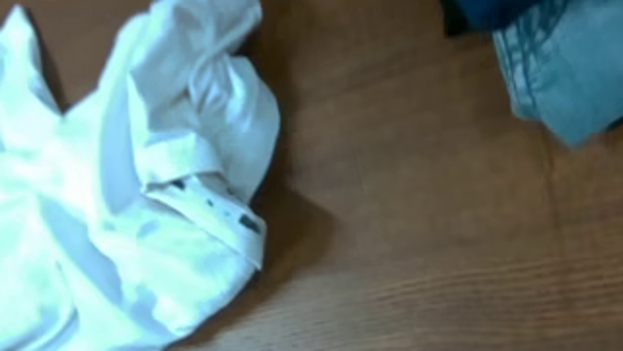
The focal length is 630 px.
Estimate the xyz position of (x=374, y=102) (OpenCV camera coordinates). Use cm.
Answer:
(3.5, -3.9, 35.4)

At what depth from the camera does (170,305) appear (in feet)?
1.164

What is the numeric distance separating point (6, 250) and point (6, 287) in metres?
0.027

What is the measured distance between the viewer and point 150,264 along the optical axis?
35.5 centimetres

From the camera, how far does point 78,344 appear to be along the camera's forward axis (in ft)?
1.261

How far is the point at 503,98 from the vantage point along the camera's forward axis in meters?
0.319

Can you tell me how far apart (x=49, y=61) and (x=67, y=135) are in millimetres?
140

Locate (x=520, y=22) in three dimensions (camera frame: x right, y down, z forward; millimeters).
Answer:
(86, -62, 269)

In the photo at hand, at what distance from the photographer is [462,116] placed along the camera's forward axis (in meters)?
0.326

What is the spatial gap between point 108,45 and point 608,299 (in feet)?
1.255

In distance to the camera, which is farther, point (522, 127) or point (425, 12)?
point (425, 12)

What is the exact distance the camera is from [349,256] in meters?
0.336

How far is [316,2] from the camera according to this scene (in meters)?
0.393

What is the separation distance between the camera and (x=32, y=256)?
16.35 inches

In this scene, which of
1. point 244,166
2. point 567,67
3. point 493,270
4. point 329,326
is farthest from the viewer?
point 244,166

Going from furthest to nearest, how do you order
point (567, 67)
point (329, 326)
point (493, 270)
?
point (329, 326)
point (493, 270)
point (567, 67)

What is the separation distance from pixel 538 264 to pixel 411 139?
9.1 cm

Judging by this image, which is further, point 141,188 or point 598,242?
point 141,188

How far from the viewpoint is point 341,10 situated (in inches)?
15.04

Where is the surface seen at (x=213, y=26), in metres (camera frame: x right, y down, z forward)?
(-0.056, -0.083, 0.362)

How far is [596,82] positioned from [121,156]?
0.248 m

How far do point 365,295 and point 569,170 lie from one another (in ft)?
0.378
